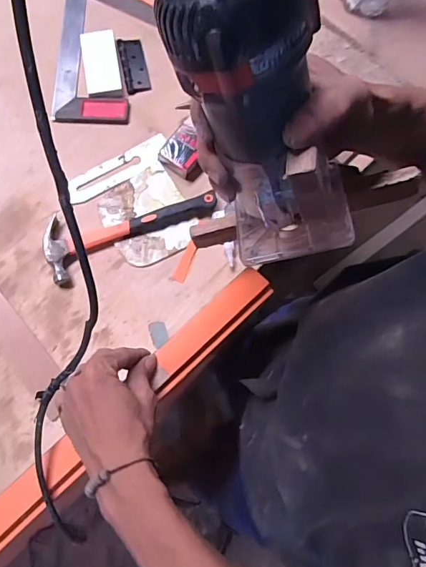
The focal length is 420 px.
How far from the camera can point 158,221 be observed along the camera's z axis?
2.062ft

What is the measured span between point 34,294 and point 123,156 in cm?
26.5

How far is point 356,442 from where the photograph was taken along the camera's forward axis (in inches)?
13.90

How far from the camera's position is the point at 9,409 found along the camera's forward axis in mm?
526

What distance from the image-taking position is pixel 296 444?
42.4cm

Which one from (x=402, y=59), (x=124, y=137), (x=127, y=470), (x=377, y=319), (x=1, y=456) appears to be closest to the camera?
(x=127, y=470)

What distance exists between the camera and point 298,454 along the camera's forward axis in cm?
42.0

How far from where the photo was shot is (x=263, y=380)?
499 millimetres

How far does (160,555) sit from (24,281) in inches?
17.00

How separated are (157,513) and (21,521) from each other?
6.58 inches

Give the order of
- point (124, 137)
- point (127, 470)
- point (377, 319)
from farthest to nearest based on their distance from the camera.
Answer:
1. point (124, 137)
2. point (377, 319)
3. point (127, 470)

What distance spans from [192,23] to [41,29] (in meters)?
0.783

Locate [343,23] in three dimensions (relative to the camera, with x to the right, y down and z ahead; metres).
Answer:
(0.203, -0.442, 0.800)

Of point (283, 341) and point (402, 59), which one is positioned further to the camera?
point (402, 59)

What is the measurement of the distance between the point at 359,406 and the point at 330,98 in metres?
0.232

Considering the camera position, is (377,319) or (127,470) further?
(377,319)

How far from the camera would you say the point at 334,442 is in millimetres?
375

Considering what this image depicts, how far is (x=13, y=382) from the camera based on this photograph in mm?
535

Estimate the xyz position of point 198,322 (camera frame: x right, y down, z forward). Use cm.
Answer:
(-2.3, 4.5, 45.4)

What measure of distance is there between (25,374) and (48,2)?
2.307 feet

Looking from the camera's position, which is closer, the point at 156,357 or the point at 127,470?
the point at 127,470

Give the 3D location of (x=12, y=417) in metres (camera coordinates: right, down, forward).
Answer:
(-0.284, 0.190, 0.524)

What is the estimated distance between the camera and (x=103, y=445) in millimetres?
323
